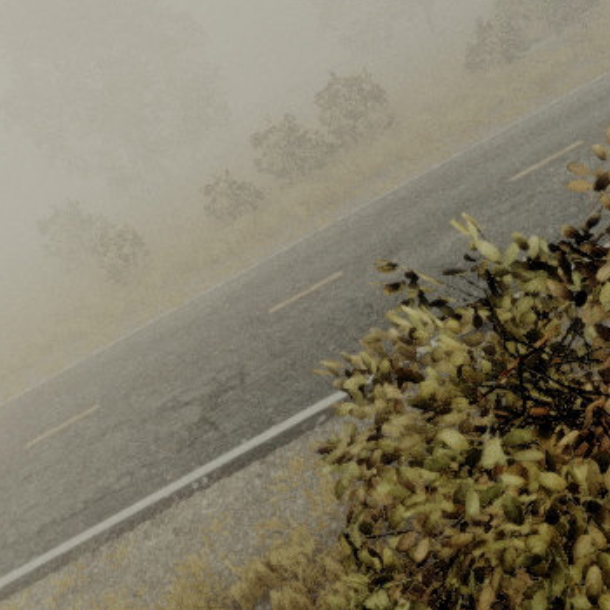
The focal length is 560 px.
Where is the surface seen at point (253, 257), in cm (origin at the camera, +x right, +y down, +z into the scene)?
(-158, -147, 1651)

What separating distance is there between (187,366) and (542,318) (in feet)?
27.3

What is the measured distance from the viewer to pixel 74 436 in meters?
11.0

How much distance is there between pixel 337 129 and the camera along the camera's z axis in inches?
840

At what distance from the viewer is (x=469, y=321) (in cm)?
414

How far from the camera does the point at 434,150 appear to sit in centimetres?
1751

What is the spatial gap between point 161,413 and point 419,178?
9.41m

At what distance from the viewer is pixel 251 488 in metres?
8.12

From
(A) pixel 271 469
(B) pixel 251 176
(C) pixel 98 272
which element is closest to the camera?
(A) pixel 271 469

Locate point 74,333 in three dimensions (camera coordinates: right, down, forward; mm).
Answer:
(-7597, 938, 17717)

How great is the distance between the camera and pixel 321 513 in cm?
717

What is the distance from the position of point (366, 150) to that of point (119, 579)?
1601 centimetres

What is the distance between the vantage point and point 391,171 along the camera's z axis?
17.8 metres

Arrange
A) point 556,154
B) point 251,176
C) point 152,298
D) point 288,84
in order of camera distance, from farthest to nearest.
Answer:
1. point 288,84
2. point 251,176
3. point 152,298
4. point 556,154

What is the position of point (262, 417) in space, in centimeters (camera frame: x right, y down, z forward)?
(-73, 169, 910)

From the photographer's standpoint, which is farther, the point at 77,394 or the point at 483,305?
the point at 77,394

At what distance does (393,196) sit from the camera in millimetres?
15150

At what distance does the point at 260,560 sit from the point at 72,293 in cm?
1801

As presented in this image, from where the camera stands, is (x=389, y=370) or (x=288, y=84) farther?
(x=288, y=84)

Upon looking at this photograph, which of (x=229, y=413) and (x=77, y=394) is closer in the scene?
(x=229, y=413)

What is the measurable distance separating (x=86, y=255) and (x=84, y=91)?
1272 centimetres

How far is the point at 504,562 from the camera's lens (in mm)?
3029
